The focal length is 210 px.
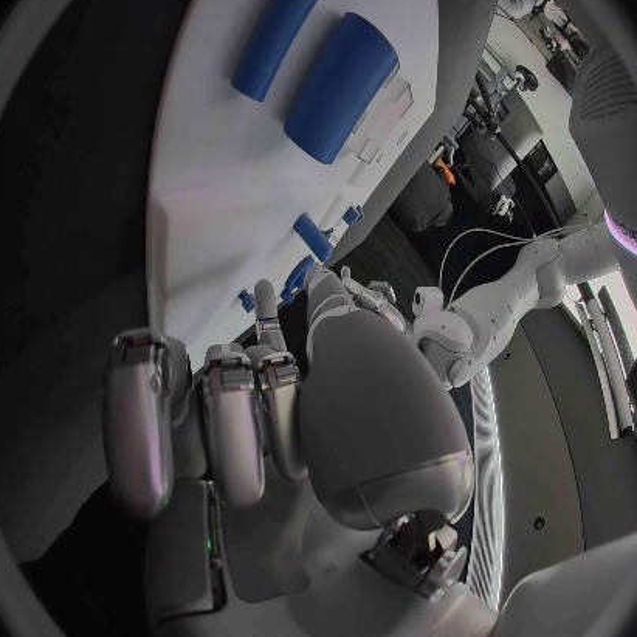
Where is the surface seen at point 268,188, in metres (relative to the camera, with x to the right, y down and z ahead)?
(-0.032, -0.068, 0.124)

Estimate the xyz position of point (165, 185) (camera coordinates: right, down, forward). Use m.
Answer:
(-0.063, -0.044, 0.066)

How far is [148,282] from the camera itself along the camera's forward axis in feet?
0.30

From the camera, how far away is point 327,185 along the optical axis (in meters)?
0.20

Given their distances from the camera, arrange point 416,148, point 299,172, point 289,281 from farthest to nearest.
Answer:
1. point 416,148
2. point 289,281
3. point 299,172

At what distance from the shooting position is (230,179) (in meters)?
0.10

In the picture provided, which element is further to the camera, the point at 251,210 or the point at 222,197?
the point at 251,210

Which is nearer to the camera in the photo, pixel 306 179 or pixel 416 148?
pixel 306 179

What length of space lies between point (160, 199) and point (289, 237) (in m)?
0.13

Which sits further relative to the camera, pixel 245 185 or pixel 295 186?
pixel 295 186

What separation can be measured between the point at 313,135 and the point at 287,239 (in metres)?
0.11

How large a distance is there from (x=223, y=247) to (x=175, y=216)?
4.4 cm

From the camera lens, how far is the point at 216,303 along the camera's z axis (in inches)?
5.90

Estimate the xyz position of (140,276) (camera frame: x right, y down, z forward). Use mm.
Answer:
(-96, -18, 88)

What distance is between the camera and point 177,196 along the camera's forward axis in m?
0.07

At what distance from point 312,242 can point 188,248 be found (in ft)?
0.34

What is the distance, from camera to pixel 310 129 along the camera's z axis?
84 millimetres

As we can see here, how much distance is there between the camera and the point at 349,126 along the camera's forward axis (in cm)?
8.7

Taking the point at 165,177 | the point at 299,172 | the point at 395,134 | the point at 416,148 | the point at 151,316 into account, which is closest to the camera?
the point at 165,177

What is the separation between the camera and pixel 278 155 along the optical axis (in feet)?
0.37

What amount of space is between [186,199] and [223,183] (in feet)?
0.08

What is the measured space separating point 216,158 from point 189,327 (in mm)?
96

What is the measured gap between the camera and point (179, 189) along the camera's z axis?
0.239 ft
